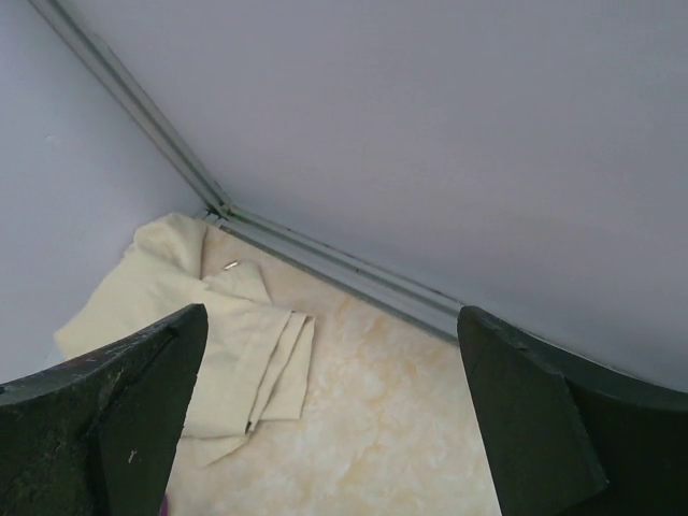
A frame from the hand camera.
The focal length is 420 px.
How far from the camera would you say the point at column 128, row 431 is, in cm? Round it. approximately 10cm
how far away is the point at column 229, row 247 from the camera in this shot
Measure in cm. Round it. approximately 62cm
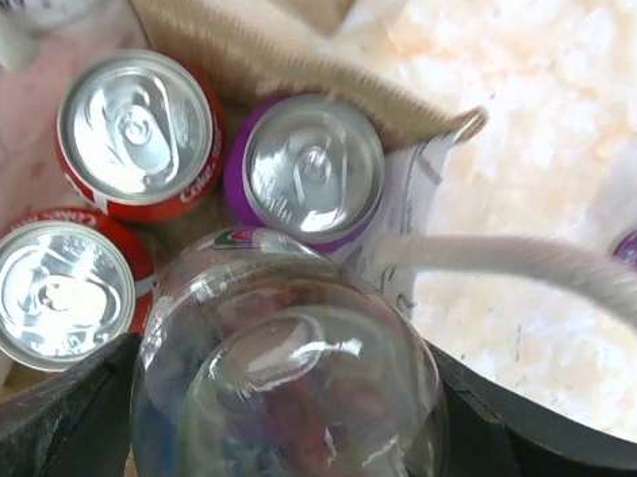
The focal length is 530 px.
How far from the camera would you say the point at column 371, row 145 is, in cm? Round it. approximately 20cm
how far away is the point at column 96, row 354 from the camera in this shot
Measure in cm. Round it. approximately 12cm
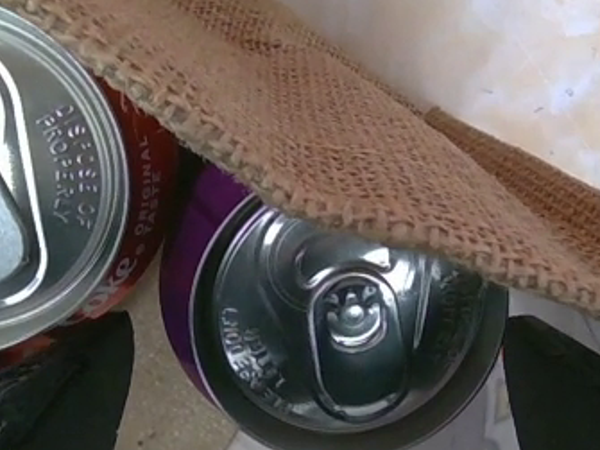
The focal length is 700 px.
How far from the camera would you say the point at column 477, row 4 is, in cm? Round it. approximately 22cm
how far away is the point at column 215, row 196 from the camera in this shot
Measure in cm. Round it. approximately 12cm
